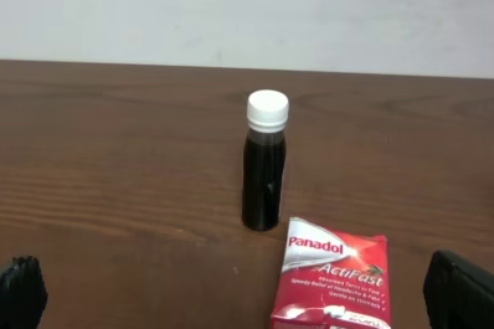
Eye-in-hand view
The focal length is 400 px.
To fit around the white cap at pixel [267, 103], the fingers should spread 2.8 centimetres.
